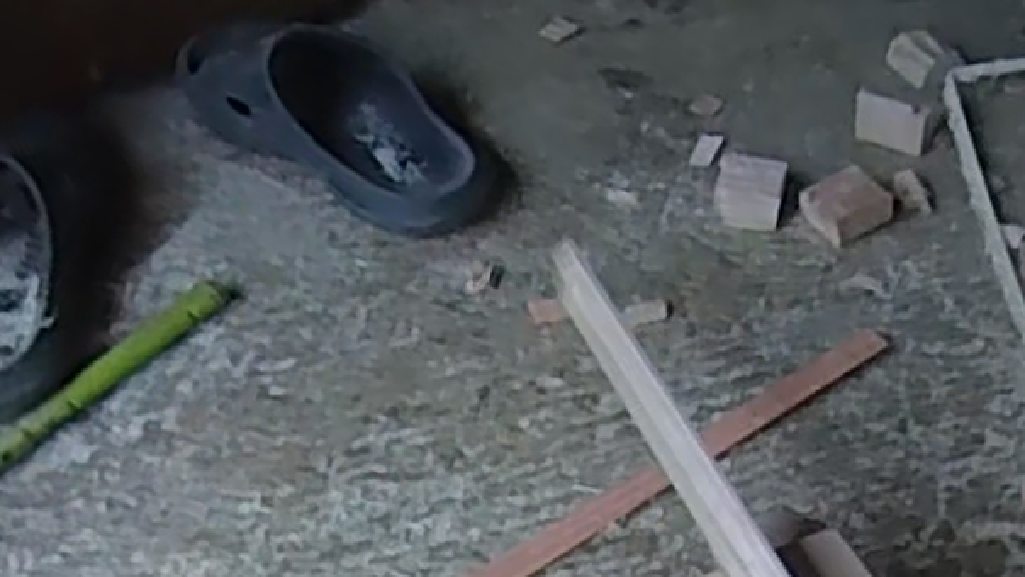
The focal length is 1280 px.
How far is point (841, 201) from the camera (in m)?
0.854
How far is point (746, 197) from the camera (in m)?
0.867
